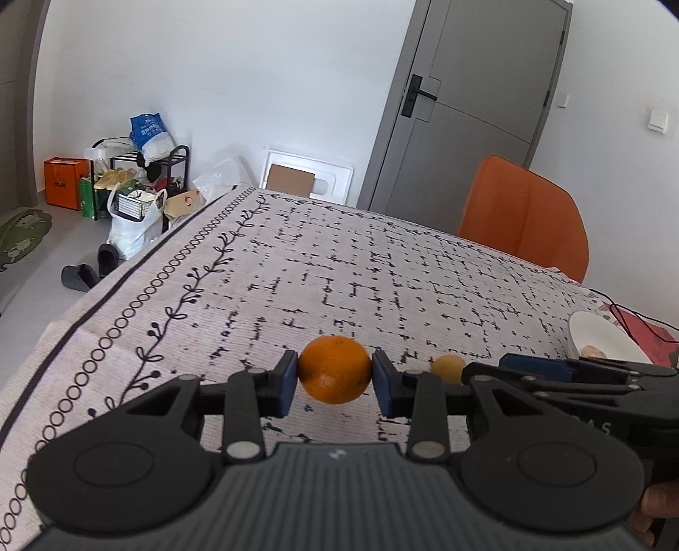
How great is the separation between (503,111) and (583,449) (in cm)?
179.4

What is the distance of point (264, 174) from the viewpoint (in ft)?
5.168

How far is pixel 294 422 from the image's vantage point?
166mm

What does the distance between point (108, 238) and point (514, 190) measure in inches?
75.13

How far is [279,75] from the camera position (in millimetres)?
1332

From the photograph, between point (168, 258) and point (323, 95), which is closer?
point (168, 258)

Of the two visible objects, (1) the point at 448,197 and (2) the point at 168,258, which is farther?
(1) the point at 448,197

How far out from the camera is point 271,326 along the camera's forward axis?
219mm

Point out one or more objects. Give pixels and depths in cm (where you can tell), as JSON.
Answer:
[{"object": "black cable", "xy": [619, 317]}, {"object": "orange chair", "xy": [526, 216], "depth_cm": 73.8}, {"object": "shoe rack", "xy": [140, 178], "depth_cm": 143.8}, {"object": "plate", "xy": [594, 334], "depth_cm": 29.5}]

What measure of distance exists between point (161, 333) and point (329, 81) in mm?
1559

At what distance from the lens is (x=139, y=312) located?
19.4cm

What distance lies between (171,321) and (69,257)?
1669mm

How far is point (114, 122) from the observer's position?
141.4cm

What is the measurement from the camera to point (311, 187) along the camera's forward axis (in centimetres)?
158.2

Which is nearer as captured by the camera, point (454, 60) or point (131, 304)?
point (131, 304)

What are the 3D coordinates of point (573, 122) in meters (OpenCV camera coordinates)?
(1.158, -0.791, 1.072)

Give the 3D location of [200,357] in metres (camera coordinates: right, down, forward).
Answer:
(-0.087, 0.047, 0.184)

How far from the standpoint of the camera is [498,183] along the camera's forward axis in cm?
66.9
